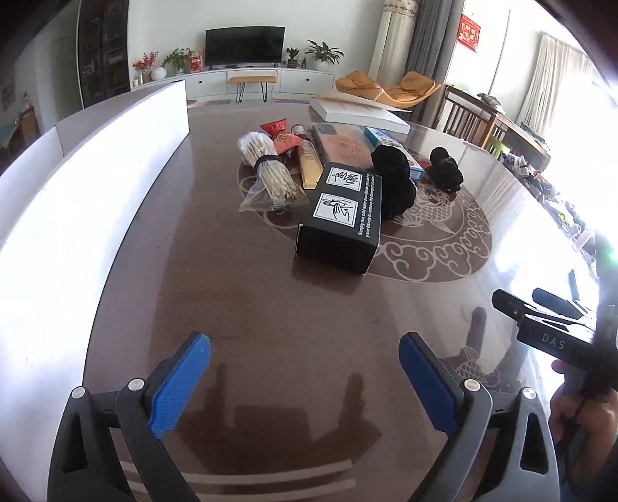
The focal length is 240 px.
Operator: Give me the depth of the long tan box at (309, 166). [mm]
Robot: Close to 263 mm.
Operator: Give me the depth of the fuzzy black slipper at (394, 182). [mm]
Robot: Close to 219 mm.
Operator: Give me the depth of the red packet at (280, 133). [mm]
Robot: Close to 276 mm.
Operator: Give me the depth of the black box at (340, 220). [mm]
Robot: Close to 170 mm.
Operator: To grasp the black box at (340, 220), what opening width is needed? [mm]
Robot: Probably around 55 mm.
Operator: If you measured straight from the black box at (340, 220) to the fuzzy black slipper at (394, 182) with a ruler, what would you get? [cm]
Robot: My estimate is 9.8 cm.
